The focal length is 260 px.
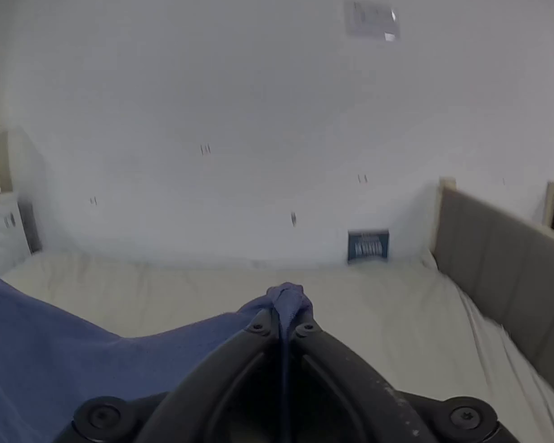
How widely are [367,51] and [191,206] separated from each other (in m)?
0.947

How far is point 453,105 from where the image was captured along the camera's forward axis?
818 millimetres

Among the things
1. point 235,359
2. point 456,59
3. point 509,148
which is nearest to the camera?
point 235,359

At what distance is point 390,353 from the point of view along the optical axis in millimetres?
524

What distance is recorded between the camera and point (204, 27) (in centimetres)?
79.2

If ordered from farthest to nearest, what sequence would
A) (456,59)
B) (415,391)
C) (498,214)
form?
(456,59) > (498,214) > (415,391)

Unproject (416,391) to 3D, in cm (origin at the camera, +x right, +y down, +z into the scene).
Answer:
(27.8, 35.9, 40.1)

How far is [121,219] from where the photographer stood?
1.075 meters

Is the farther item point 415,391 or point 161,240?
point 161,240

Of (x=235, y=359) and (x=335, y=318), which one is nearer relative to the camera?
(x=235, y=359)

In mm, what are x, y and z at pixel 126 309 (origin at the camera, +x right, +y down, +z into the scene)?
(-497, 296, 725)

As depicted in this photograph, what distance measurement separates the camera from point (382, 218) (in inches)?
38.99

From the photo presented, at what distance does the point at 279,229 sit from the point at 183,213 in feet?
1.345

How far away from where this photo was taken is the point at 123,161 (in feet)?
3.242

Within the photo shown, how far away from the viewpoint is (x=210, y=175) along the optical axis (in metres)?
0.983

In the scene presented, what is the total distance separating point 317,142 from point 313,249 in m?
0.432

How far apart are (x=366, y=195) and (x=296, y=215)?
28.9 cm

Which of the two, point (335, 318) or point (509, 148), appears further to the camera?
point (509, 148)

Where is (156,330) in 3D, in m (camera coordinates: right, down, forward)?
(-0.344, 0.317, 0.645)

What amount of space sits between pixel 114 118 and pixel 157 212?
1.532ft

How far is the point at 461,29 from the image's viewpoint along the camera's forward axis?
0.698 meters

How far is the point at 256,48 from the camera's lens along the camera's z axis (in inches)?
32.12

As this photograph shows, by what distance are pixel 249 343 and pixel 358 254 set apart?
3.381 ft
